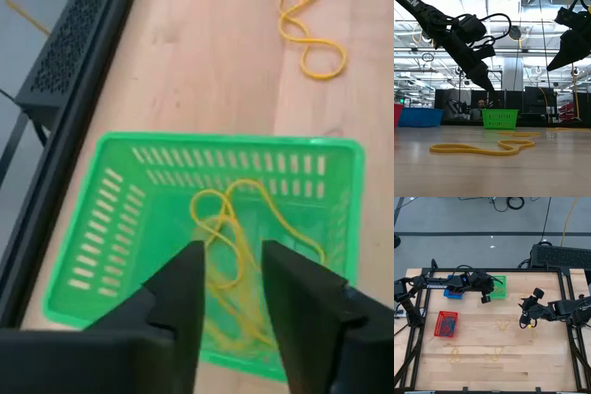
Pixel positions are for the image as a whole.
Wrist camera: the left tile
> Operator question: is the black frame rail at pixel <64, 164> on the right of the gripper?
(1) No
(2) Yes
(1) No
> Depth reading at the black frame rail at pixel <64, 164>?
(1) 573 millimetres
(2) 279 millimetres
(2) 279 millimetres
